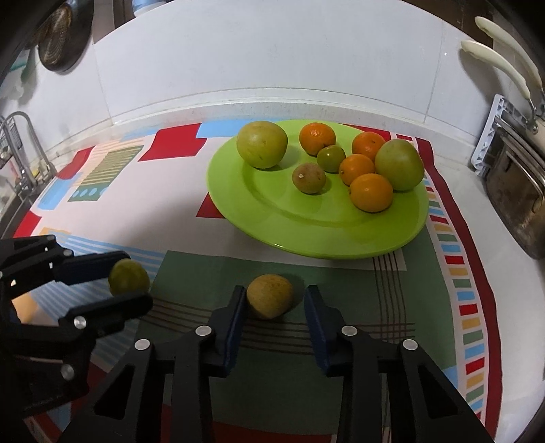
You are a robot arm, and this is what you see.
To get the green plate at (392, 239) out of the picture by the longest sideways route, do I slide it left or right? Format: JSON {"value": "left"}
Suppose the green plate at (392, 239) gets flicked horizontally so it crosses the whole picture before leaving. Does it go right or left? Format: JSON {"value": "left"}
